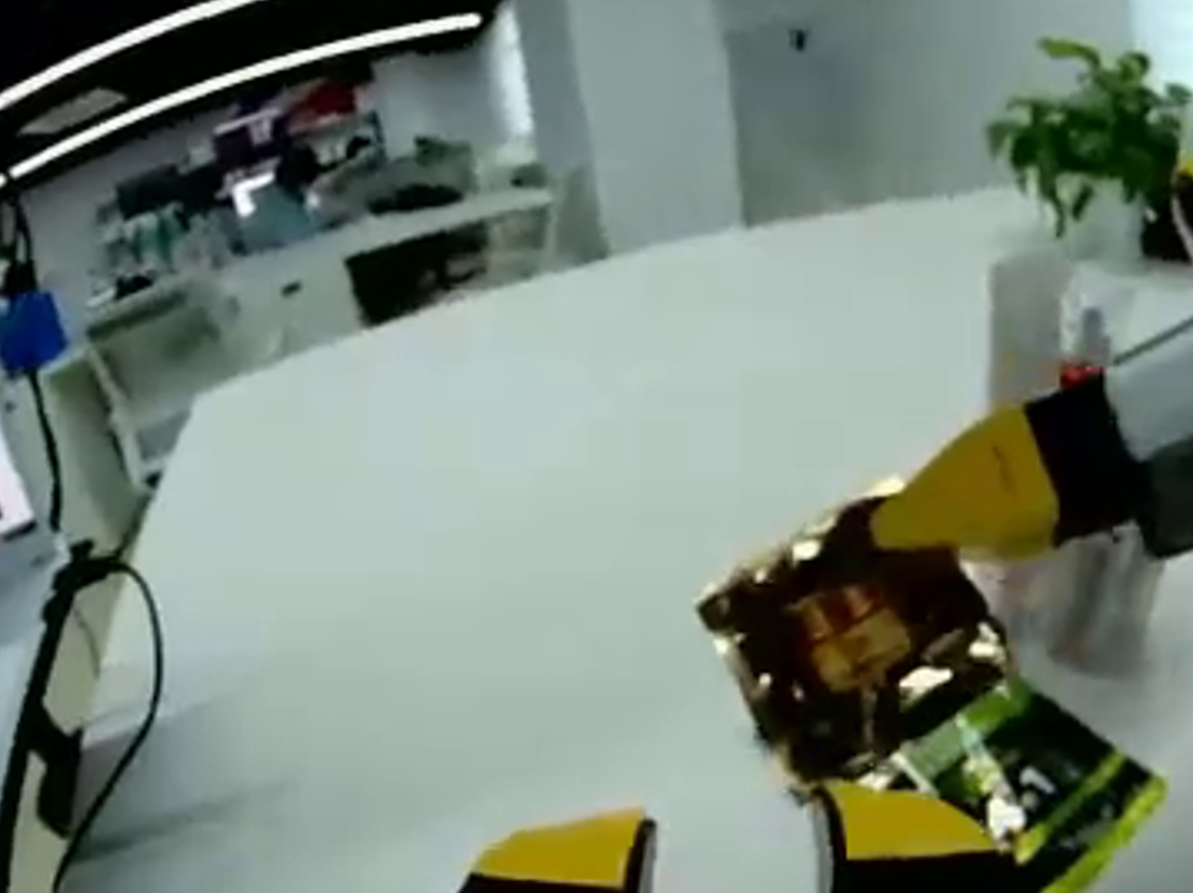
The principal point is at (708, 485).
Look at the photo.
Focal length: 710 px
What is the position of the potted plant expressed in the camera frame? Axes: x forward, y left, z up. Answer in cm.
[83.0, -55.8, 44.9]
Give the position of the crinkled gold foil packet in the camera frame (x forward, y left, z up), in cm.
[16.9, -3.8, -4.3]
